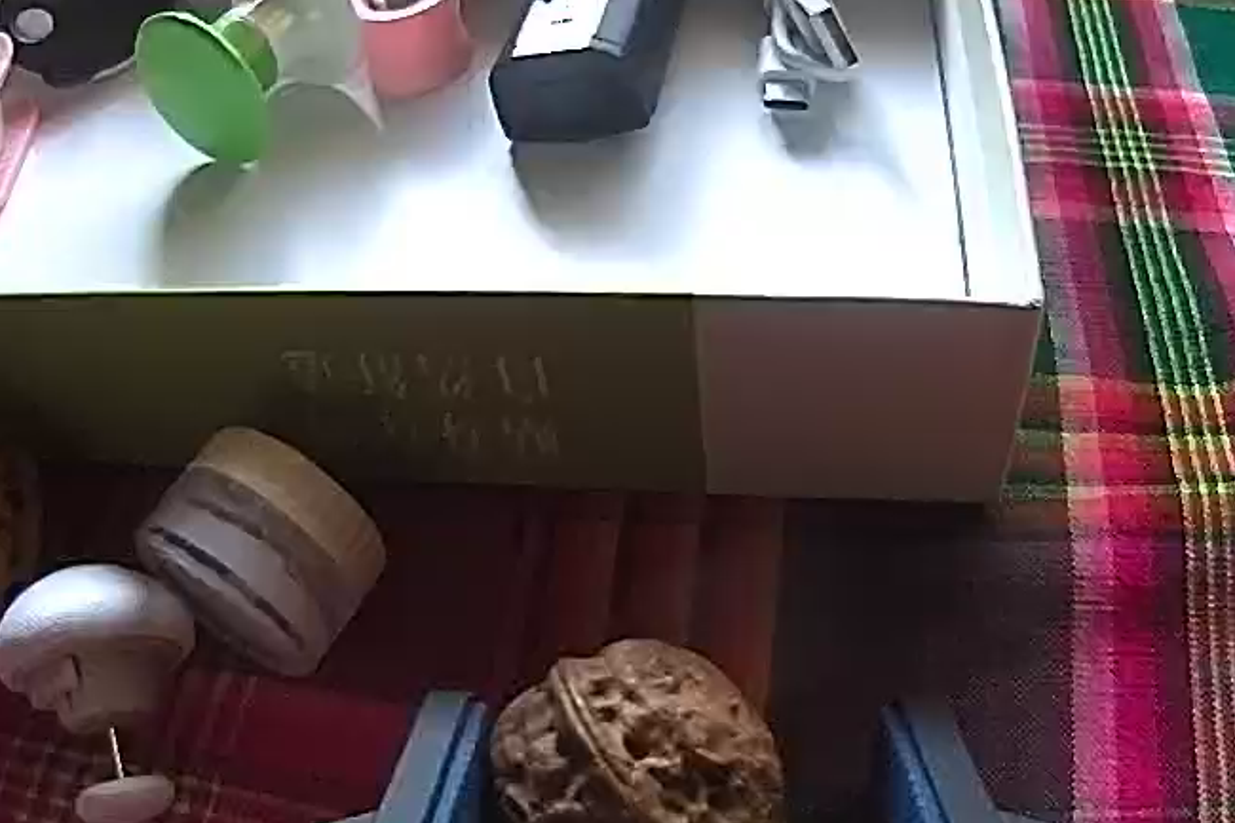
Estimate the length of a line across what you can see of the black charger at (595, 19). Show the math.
Actual size ≈ 2.7 cm
Opposite edges: (526, 1), (673, 40)
Apparent size = √((673 − 526)² + (40 − 1)²) = 152 px
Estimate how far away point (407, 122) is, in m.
0.21
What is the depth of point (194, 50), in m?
0.19
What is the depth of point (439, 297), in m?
0.13
